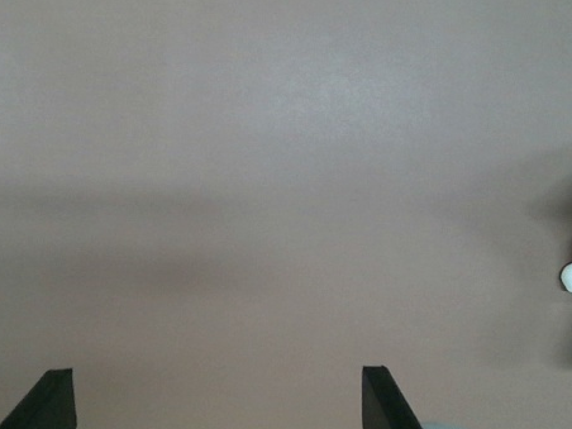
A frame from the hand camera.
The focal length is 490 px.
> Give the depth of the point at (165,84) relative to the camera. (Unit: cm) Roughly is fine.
59 centimeters.
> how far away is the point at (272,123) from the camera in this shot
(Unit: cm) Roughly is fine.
61 centimeters.
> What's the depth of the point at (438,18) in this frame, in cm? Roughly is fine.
60 centimeters.
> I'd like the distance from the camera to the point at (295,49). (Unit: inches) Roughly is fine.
23 inches.
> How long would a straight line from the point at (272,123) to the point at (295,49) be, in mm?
93 millimeters.
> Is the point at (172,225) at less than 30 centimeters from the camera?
No.
